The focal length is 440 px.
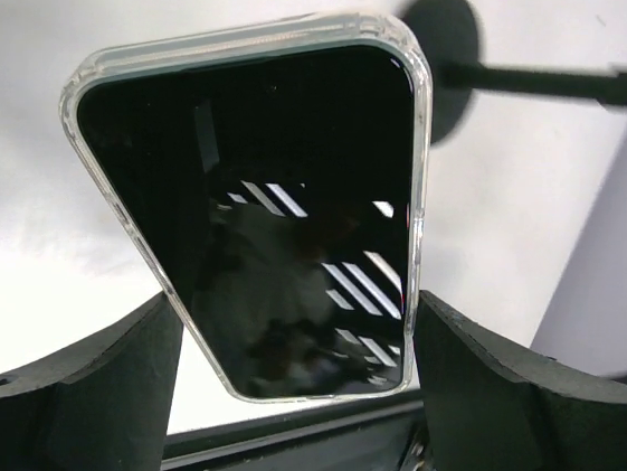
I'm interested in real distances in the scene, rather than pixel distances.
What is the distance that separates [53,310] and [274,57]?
18.6 centimetres

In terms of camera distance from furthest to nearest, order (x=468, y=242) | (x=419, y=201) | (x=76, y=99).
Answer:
(x=468, y=242) → (x=419, y=201) → (x=76, y=99)

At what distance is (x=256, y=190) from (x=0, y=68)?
0.433 ft

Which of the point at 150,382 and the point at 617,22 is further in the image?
the point at 617,22

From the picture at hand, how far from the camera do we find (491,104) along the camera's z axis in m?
0.418

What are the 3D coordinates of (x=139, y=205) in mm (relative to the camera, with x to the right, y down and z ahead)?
(-43, -7, 107)

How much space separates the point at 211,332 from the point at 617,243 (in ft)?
2.777

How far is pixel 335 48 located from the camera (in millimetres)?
83

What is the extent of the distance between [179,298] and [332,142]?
0.068 metres

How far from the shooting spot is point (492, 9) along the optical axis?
36.9 cm

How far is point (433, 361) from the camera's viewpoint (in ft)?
0.394

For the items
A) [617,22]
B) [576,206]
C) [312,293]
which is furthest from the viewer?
[576,206]

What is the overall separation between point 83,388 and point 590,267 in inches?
35.36

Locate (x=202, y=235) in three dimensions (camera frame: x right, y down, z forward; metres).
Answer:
(-0.029, 0.000, 0.115)

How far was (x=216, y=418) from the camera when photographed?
31.1cm

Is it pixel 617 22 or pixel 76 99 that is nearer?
pixel 76 99

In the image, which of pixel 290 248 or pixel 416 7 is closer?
pixel 290 248

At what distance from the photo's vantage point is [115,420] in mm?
88

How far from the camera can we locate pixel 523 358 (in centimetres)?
8.8

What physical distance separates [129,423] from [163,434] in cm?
2.8

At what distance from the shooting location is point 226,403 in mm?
313

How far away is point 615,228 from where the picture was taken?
2.551 feet

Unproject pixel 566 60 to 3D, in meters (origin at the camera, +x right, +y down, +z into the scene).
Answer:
(0.282, -0.195, 0.497)
